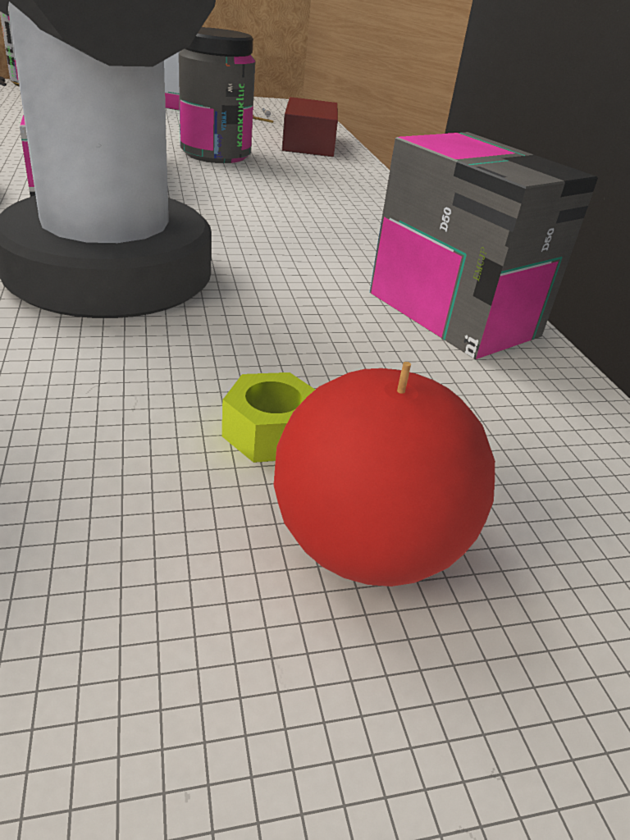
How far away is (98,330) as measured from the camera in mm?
350

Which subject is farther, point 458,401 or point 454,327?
point 454,327

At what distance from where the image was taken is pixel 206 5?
0.307 m

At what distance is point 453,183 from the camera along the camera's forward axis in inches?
13.55

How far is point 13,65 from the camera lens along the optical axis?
79.3 centimetres

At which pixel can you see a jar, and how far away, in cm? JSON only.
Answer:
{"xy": [216, 96], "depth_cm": 59.0}

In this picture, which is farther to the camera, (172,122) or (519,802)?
(172,122)

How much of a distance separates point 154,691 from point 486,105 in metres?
0.916

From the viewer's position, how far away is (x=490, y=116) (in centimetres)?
88.5

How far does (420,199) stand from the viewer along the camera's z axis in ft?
1.201

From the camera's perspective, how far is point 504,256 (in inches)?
13.03

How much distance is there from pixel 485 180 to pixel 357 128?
11.754 ft

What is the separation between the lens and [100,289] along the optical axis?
1.139 feet

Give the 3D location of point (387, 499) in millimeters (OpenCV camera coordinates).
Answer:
(21, 23, 187)

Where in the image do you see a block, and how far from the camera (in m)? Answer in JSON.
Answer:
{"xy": [310, 126], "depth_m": 0.677}

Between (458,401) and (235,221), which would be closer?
(458,401)

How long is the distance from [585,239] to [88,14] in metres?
0.580

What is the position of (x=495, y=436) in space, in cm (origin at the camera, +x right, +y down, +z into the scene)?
(8.6, 0.8, 30.9)

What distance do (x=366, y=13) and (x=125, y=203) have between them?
354.4 centimetres
